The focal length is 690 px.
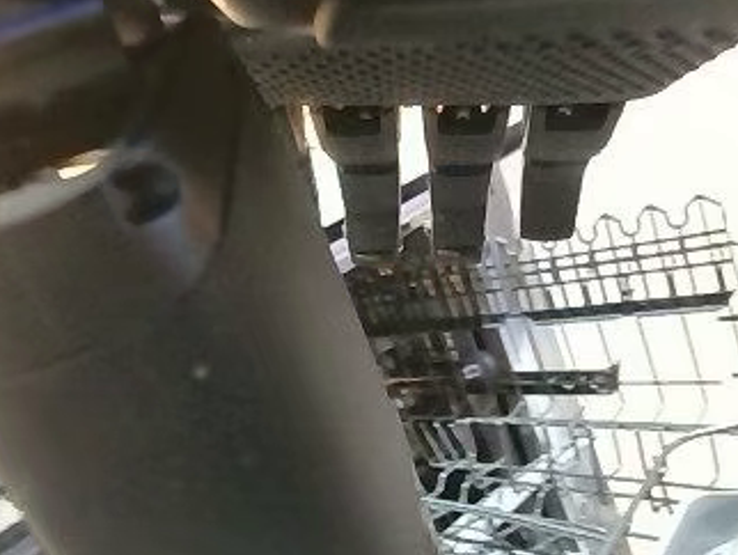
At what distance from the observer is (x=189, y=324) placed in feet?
0.172

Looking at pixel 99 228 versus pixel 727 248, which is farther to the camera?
pixel 727 248

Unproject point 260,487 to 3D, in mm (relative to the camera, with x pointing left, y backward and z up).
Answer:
(10, -60, -18)

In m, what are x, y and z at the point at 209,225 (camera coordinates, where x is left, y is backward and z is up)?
(0.012, -0.051, 0.004)

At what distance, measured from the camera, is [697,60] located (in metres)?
0.078

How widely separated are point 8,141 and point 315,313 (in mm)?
26

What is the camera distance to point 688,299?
0.513 m

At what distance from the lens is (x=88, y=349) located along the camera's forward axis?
0.165ft

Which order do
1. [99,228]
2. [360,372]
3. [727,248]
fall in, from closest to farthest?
1. [99,228]
2. [360,372]
3. [727,248]

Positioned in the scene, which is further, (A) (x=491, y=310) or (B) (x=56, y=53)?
(A) (x=491, y=310)

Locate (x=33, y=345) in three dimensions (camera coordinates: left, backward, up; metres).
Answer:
(0.024, -0.050, -0.005)

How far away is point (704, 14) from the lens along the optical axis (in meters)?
0.064

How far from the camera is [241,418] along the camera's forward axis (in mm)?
57

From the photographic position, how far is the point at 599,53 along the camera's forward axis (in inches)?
2.96

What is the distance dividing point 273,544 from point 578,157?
11.4cm

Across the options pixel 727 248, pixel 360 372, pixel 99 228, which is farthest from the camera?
pixel 727 248

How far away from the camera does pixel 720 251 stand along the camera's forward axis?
0.534 metres

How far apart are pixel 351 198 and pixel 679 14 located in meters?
0.107

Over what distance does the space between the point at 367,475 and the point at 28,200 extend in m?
0.038

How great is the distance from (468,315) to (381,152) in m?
0.452

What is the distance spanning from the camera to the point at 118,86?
0.164ft
